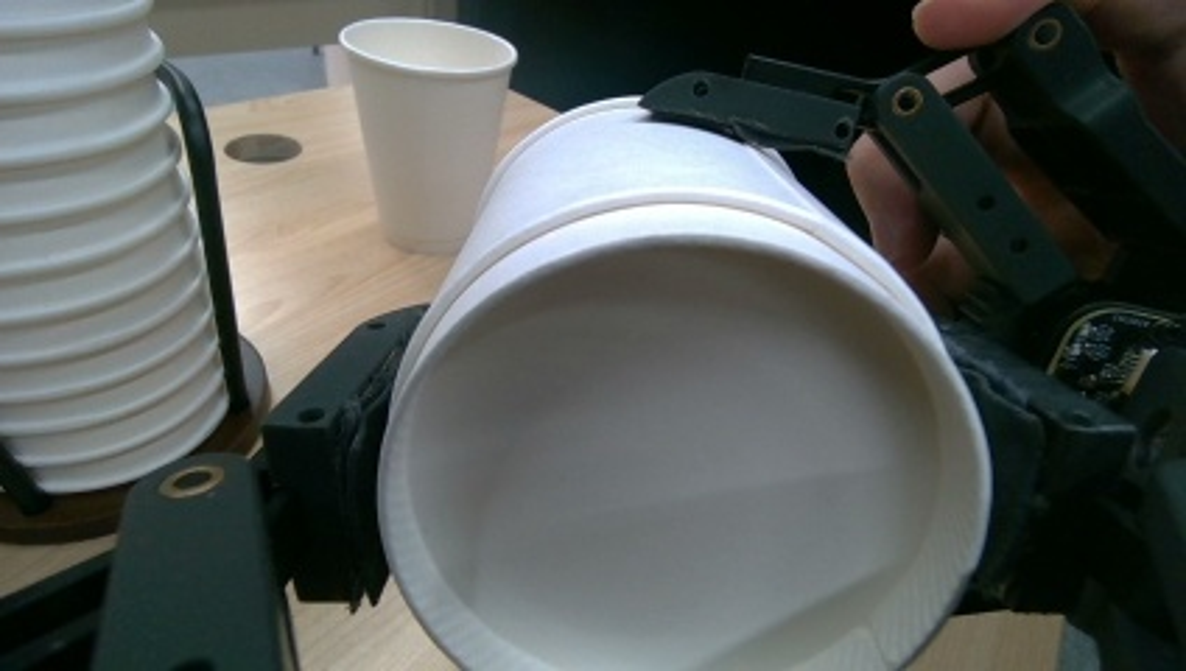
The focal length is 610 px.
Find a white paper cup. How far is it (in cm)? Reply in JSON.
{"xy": [686, 459], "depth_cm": 7.2}
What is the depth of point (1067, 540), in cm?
7.3
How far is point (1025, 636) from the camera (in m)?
0.218
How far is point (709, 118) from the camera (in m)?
0.116
